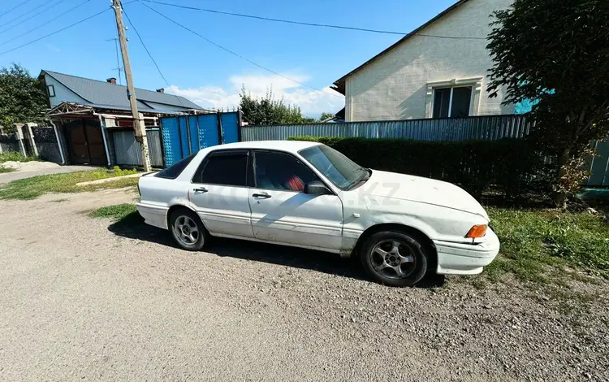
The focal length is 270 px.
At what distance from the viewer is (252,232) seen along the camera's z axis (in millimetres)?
3646

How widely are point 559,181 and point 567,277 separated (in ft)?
10.5

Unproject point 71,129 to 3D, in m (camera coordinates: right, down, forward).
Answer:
(-13.14, -3.45, 15.45)

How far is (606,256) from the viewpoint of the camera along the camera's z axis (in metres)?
3.43

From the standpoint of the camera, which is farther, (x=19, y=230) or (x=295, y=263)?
(x=19, y=230)

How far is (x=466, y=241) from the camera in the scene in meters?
2.74

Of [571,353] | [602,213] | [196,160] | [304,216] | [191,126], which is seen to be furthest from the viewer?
[191,126]

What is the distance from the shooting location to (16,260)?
12.9 feet

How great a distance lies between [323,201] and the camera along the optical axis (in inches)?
125

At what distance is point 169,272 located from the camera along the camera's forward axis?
136 inches

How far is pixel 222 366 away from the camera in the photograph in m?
2.04

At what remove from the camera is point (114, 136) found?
13.8m

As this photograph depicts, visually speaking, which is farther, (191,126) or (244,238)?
(191,126)

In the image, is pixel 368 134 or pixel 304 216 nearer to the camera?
pixel 304 216

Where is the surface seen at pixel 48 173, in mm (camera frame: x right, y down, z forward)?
(-11959, -815, 12812)

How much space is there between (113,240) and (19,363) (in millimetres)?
2746

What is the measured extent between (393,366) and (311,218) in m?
1.67

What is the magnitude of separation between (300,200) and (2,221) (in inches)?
271

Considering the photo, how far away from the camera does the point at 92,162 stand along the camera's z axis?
49.2 feet

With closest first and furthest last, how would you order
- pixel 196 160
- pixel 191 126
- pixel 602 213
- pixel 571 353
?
pixel 571 353 → pixel 196 160 → pixel 602 213 → pixel 191 126

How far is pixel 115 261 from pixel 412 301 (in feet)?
12.7

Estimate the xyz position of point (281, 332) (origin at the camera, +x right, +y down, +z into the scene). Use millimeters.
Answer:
(-201, 1232, 2387)

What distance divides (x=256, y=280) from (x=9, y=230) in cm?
546
